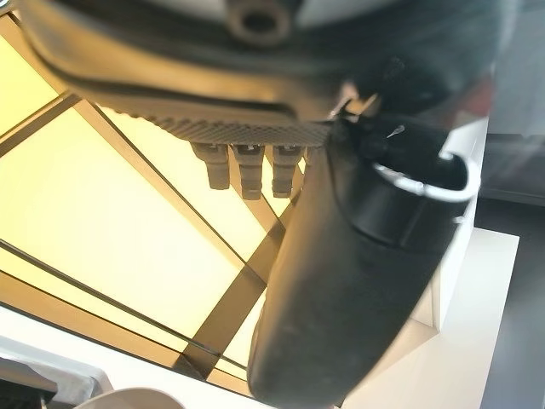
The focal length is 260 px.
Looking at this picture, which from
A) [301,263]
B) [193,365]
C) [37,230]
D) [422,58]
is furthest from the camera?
[193,365]

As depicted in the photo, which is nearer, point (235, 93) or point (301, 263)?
point (235, 93)

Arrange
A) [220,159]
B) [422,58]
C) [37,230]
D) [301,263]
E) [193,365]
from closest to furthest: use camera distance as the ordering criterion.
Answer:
[422,58] < [301,263] < [220,159] < [37,230] < [193,365]

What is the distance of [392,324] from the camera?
71mm

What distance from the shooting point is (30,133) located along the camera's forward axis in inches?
15.18

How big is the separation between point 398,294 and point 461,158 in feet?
0.110

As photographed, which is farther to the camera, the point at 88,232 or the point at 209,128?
the point at 88,232

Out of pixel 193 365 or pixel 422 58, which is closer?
pixel 422 58

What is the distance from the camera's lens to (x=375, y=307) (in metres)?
0.069

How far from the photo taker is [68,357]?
0.374 metres

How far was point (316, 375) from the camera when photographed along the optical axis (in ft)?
0.299

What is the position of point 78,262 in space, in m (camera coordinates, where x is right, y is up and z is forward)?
(-0.379, -0.084, 0.481)

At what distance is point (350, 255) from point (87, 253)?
0.579 meters

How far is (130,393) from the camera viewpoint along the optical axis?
28.6 centimetres

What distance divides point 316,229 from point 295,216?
1.1 cm

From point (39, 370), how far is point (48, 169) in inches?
11.45

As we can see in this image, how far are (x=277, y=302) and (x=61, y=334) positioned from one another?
48.0 cm

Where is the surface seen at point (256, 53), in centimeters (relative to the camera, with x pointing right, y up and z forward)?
(-0.5, 2.7, 4.4)

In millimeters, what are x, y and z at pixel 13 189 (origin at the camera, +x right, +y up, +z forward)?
(-410, 42, 390)

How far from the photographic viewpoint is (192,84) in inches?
1.92

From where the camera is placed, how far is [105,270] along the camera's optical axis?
1.711 ft

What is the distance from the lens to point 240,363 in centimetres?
83.1

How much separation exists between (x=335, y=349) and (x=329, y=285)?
2.8cm
